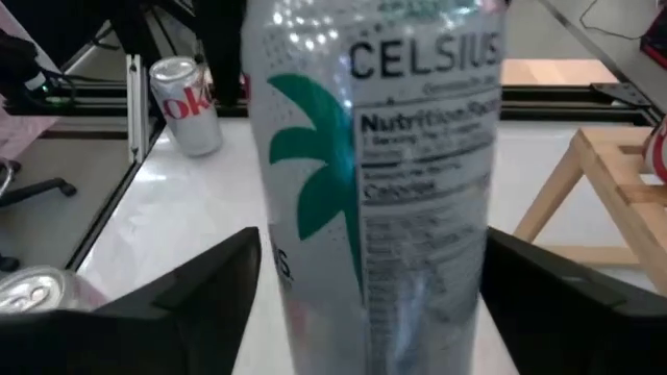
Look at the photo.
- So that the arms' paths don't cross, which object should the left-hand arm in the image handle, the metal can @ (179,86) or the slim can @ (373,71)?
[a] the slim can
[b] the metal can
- b
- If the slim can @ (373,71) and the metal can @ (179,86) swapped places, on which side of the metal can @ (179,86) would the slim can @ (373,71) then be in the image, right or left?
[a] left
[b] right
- a
